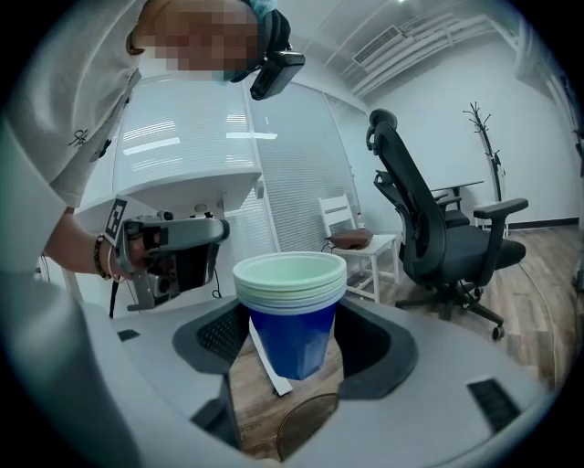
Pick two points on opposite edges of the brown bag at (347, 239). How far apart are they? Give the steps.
Actual span ≈ 29.5 cm
Edges: (328, 239), (370, 239)
Apparent span = 370 - 328 = 42 px
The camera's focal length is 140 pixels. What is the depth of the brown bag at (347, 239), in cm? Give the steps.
Distance = focal length · actual span / apparent span = 140 · 29.5 / 42 = 98.3 cm
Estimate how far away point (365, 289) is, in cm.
106.2
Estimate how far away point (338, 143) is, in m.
1.461
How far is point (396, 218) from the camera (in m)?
2.092
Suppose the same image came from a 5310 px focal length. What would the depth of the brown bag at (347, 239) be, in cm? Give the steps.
Distance = focal length · actual span / apparent span = 5310 · 29.5 / 42 = 3729.6 cm
